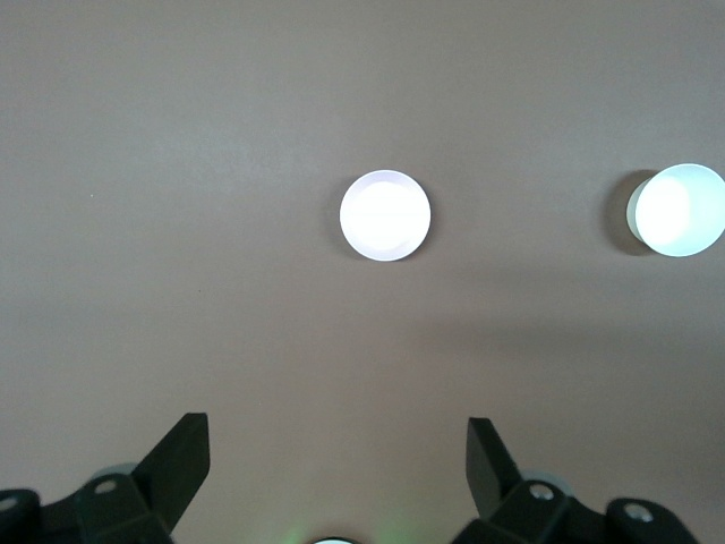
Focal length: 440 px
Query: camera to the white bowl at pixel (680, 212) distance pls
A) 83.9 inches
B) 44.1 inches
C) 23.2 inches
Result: C) 23.2 inches
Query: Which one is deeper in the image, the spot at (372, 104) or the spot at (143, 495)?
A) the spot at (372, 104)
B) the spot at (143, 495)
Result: A) the spot at (372, 104)
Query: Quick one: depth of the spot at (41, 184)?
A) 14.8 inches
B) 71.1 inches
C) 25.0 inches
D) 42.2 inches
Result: C) 25.0 inches
